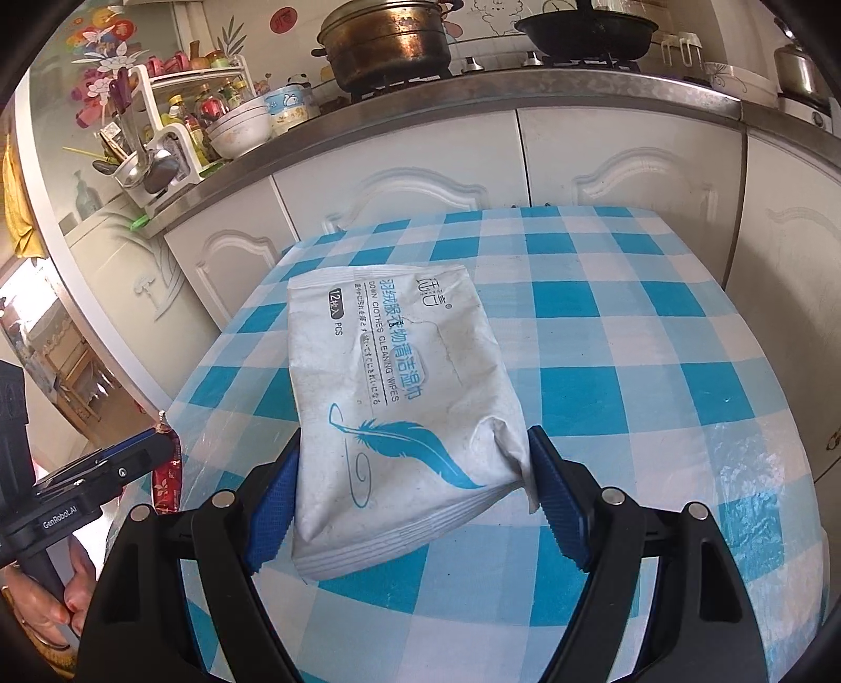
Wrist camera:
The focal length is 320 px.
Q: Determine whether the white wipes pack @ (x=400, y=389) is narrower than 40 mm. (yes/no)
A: no
